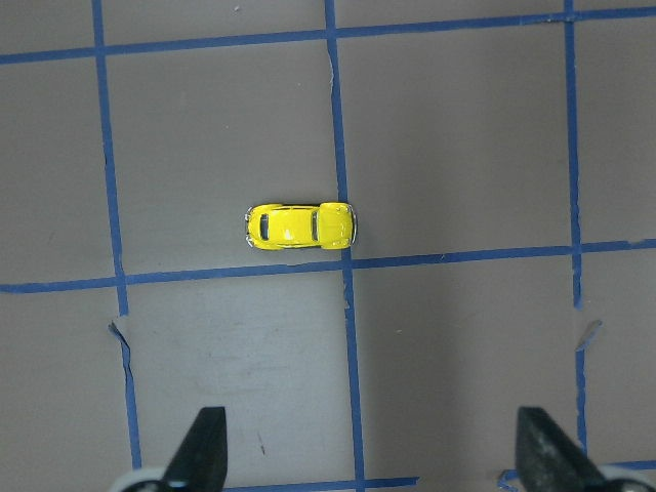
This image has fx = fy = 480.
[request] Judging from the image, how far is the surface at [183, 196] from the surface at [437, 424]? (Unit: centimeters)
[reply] 36.3 cm
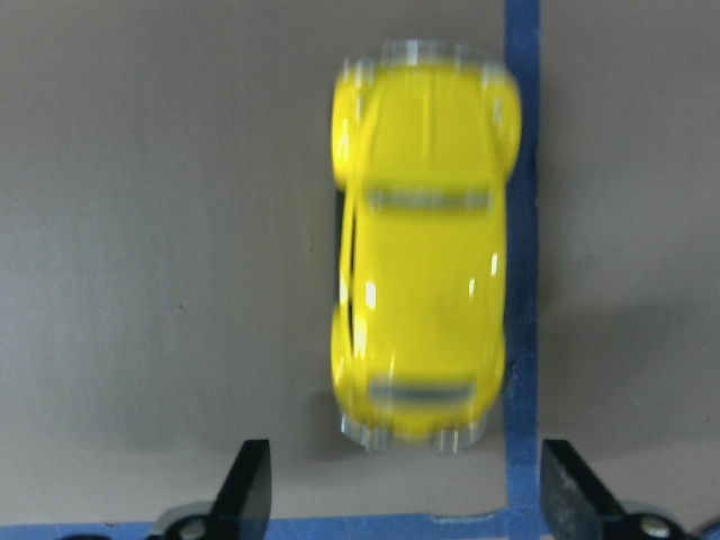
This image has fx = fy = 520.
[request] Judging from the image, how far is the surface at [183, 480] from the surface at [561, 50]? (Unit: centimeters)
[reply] 17.8 cm
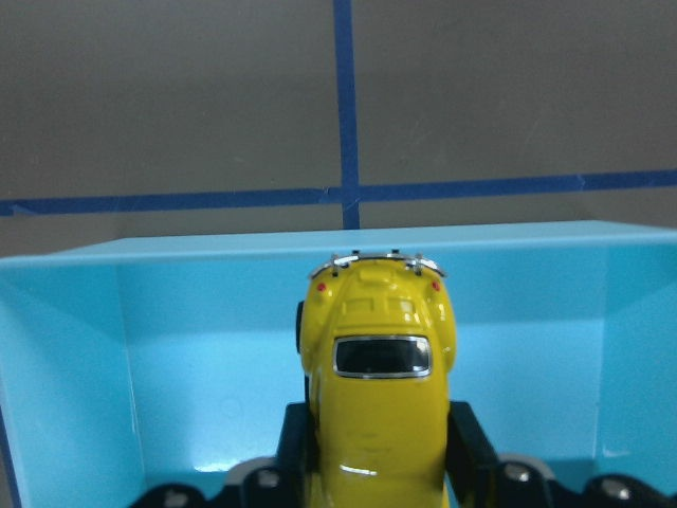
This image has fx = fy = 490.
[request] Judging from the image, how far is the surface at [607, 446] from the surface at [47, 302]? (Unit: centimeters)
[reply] 33.3 cm
